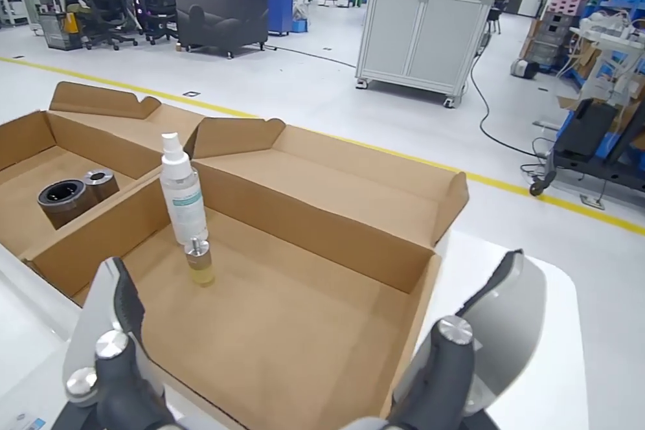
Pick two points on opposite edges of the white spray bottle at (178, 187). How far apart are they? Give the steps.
Actual size ≈ 3.8 cm
Opposite edges: (163, 191), (199, 183)
Apparent size = √((199 - 163)² + (191 - 183)²) = 37 px
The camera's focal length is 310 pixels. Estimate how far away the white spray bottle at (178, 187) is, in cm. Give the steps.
Depth = focal length · actual size / apparent size = 310 · 3.8 / 37 = 31.8 cm
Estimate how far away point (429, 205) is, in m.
0.47
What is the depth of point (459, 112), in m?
2.68
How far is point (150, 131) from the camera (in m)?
0.53
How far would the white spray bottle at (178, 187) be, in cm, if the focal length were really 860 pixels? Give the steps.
Depth = focal length · actual size / apparent size = 860 · 3.8 / 37 = 88.3 cm
